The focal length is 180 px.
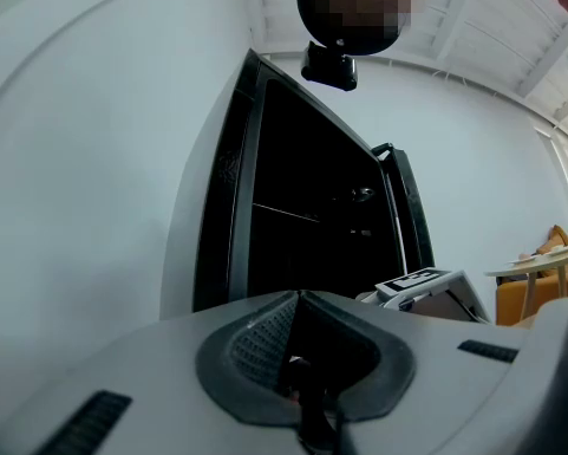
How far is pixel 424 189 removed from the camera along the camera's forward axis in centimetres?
100.9

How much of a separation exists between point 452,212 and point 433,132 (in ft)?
2.297

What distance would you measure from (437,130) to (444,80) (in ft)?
3.246

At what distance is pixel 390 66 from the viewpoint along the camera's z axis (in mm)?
1259

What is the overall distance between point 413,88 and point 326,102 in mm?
991

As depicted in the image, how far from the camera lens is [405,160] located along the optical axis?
0.366 m

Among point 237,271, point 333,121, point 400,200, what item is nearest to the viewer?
point 237,271

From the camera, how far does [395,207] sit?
0.358 meters

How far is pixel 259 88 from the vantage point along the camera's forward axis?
168 millimetres

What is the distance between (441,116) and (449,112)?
0.162 metres

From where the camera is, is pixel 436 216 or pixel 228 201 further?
pixel 436 216

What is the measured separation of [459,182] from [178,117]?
1804 millimetres

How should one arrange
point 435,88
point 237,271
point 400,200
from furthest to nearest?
point 435,88 → point 400,200 → point 237,271

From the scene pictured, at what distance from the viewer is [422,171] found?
1.031m

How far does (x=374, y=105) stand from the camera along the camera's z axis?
46.09 inches

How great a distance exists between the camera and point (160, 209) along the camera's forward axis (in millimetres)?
545

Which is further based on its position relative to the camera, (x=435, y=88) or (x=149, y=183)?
(x=435, y=88)

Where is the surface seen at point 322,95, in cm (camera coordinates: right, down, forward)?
(31.9, -111.6, 124.0)

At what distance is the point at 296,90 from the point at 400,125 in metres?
1.411

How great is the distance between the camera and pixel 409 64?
1.229m

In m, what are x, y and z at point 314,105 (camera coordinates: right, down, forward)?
(0.048, -0.197, 0.246)

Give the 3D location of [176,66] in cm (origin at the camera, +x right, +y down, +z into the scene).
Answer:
(-41.1, -57.1, 44.8)

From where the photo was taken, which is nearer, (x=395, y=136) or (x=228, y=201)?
(x=228, y=201)
